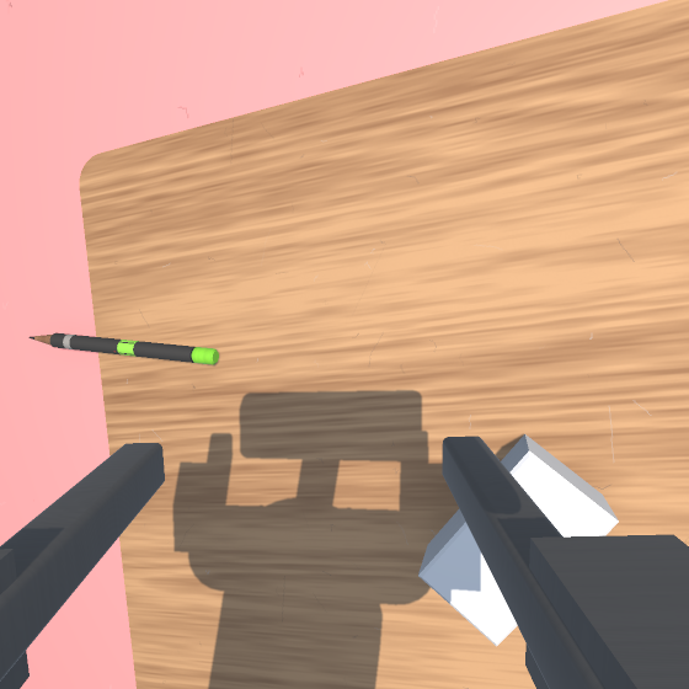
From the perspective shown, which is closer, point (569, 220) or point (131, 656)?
point (569, 220)

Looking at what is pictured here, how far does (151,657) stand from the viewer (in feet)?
0.80

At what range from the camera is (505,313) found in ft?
0.62

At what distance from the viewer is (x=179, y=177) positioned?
22.8 centimetres

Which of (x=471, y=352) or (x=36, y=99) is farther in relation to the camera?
(x=36, y=99)

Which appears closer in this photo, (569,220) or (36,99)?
(569,220)

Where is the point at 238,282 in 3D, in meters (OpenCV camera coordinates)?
(-0.047, -0.028, 0.221)

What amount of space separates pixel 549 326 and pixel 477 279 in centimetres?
3.1

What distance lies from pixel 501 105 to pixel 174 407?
0.620 ft

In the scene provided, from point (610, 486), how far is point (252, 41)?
0.23 metres

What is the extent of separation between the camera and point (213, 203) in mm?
223

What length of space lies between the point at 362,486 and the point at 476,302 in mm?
89

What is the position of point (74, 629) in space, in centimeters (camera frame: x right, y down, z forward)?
(-14.0, 14.7, 25.7)

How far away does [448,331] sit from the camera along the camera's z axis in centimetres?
19.5

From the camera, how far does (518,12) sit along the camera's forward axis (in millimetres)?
183

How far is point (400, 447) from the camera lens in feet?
0.67

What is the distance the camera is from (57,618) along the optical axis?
10.25 inches
